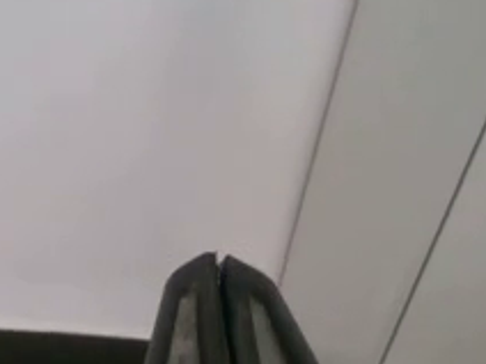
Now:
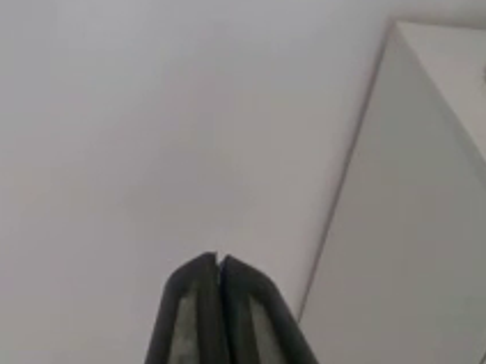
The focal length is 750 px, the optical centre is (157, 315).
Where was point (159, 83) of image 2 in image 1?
out of view
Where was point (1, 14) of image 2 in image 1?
out of view
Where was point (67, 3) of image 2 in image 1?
out of view
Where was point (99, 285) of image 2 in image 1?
[119, 4]
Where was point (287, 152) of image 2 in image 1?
out of view
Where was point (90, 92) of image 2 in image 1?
out of view
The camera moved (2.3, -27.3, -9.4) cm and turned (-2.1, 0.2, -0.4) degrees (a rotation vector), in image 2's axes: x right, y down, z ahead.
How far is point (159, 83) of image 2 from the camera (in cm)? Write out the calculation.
Match in image 1: out of view, so can't triangulate
Depth ≈ 62.2 cm
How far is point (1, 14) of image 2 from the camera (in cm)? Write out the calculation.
Match in image 1: out of view, so can't triangulate
Depth ≈ 58.2 cm
